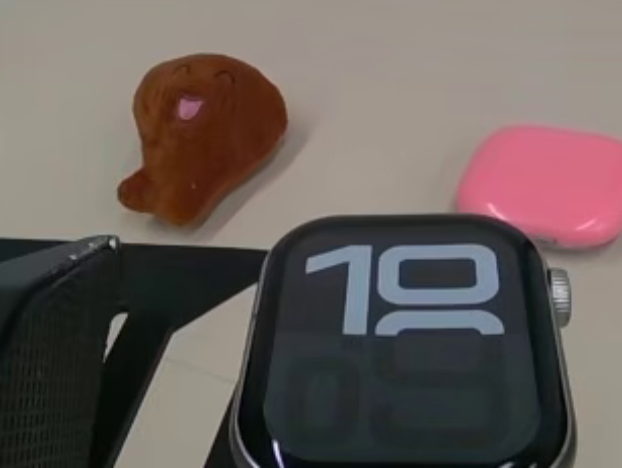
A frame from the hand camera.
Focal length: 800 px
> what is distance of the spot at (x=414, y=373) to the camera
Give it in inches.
3.9 inches
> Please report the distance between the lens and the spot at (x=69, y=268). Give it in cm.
8.7 centimeters
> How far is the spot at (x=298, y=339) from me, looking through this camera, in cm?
10.6 centimeters
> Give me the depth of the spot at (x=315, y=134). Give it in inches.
18.2 inches
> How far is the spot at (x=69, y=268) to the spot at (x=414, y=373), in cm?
4.3 centimeters
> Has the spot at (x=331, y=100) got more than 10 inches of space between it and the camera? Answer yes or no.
Yes
